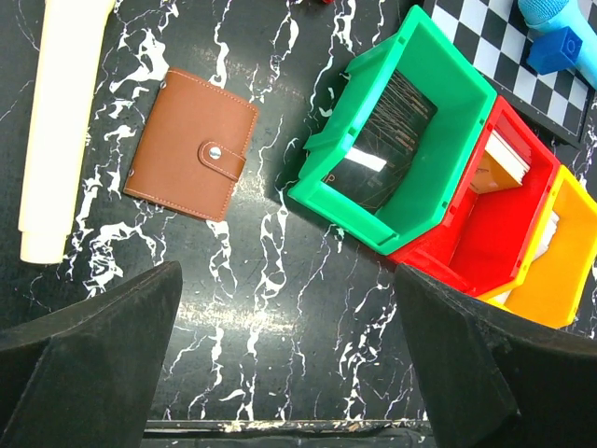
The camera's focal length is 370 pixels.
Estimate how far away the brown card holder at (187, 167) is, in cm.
29.5
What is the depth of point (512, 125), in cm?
35.9
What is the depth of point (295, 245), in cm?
35.2
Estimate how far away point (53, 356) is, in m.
0.069
